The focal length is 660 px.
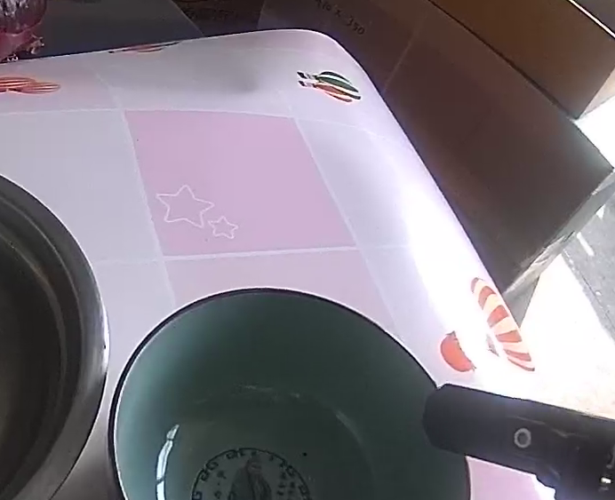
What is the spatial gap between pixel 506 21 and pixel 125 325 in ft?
2.280

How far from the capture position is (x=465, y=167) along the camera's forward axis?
88.8 cm

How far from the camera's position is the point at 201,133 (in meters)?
0.352

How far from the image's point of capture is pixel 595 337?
119.8 cm

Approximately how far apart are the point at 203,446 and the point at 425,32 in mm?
755

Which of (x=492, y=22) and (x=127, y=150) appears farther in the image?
(x=492, y=22)

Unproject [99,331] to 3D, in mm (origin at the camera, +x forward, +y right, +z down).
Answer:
(198, -64, 25)

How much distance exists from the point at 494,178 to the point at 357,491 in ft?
2.320

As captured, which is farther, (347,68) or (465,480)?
(347,68)

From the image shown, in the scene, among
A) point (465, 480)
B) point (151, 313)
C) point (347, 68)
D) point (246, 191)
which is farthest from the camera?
point (347, 68)

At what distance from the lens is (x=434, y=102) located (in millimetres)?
885

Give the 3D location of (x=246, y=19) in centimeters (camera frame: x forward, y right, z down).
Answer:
(130.6, -10.6, -47.8)

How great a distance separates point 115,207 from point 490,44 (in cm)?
65.2

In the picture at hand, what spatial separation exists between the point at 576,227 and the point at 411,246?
679 mm

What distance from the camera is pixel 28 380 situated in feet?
0.688

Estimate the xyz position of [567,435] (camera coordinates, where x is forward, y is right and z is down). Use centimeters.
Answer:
(14.3, 6.3, 4.0)

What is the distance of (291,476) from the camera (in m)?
0.226

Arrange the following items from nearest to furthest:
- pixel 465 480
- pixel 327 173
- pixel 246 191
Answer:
pixel 465 480 → pixel 246 191 → pixel 327 173

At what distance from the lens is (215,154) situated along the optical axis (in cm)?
34.5

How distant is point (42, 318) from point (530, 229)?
0.747 metres

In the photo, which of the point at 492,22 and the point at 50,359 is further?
the point at 492,22

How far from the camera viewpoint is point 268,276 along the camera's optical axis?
0.991 ft

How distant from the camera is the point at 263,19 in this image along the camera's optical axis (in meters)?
1.029
